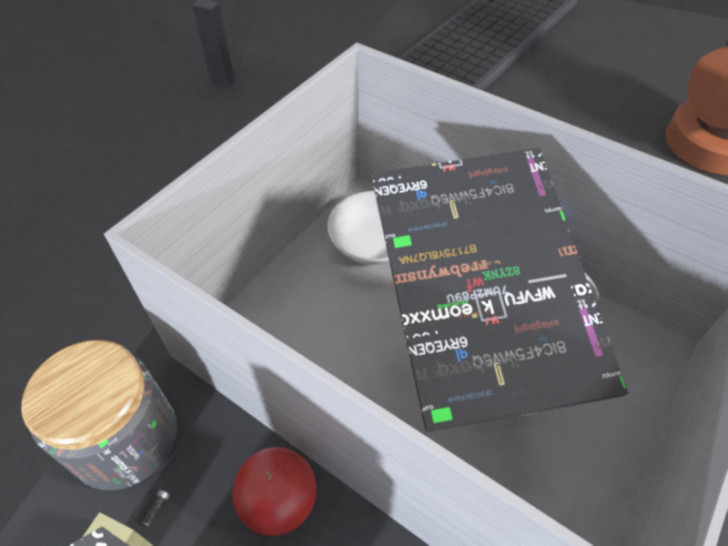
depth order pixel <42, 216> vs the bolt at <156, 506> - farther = pixel <42, 216>
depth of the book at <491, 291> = 40.5cm
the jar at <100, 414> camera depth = 39.0cm
